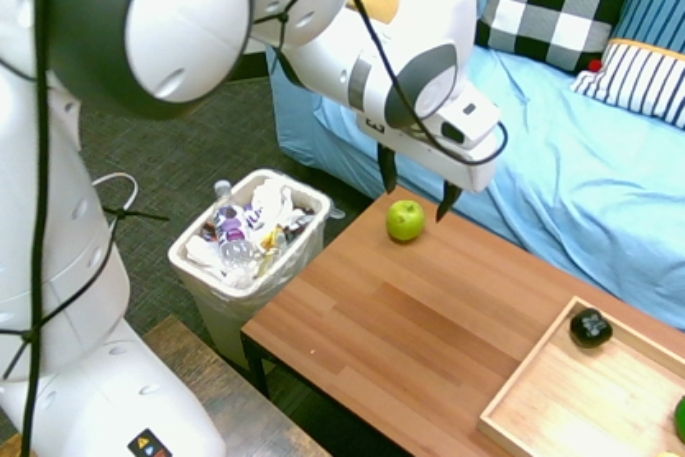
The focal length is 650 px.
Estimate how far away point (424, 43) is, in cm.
65.4
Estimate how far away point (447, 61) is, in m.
0.666
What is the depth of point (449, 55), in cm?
66.8
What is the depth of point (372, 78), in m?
0.648
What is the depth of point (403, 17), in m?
0.658
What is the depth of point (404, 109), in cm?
65.7
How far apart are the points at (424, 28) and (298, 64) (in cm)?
13.8
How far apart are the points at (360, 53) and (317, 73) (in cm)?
5.7
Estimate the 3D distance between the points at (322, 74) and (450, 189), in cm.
25.9
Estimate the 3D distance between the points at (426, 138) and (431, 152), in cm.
1.8
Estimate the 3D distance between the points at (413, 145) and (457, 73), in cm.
13.3
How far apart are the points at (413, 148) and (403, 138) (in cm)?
1.8
